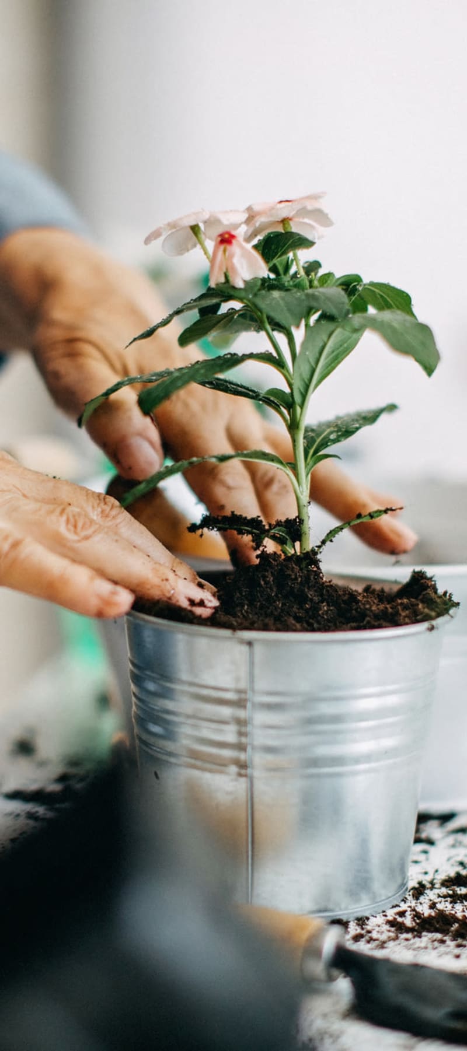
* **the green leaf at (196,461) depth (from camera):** 459 mm
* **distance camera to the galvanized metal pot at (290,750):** 428 mm
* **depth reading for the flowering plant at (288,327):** 432 mm
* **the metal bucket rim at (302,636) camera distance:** 411 mm
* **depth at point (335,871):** 441 mm
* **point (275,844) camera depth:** 436 mm
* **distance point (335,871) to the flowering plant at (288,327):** 230 mm
